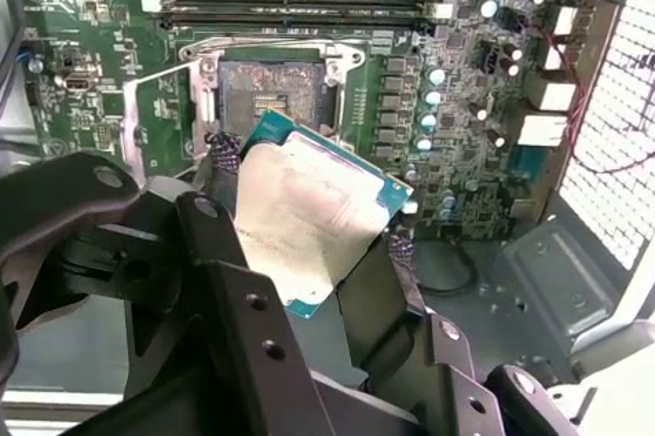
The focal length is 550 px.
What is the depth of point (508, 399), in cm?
10.7
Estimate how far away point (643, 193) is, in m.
0.235
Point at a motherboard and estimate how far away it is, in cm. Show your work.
Location: (388, 36)
Opposite edges: (28, 82), (567, 82)
Span in pixels = 567 - 28 = 539 px
True span ≈ 29.6 cm
Depth = focal length * true span / span in pixels = 550 * 29.6 / 539 = 30.2 cm
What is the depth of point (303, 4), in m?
0.285
